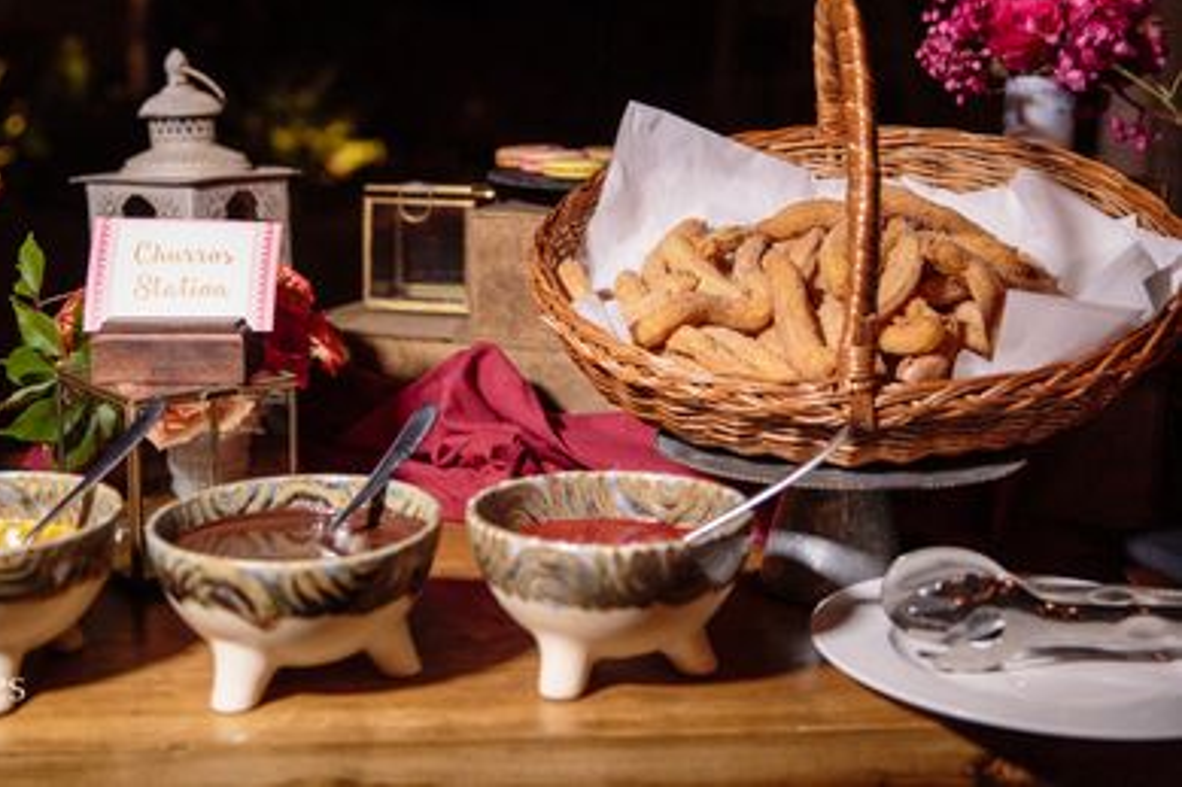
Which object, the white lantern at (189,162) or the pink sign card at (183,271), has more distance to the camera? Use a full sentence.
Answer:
Of the white lantern at (189,162) and the pink sign card at (183,271), the one sitting further away is the white lantern.
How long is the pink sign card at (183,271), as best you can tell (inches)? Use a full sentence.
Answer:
Along its longest axis, the pink sign card at (183,271) measures 4.4 in.
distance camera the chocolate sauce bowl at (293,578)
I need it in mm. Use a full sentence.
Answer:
In camera coordinates, the chocolate sauce bowl at (293,578) has a depth of 1109 mm.
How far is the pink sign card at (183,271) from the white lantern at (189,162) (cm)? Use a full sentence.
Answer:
The estimated distance from the white lantern at (189,162) to the pink sign card at (183,271) is 26.3 cm.
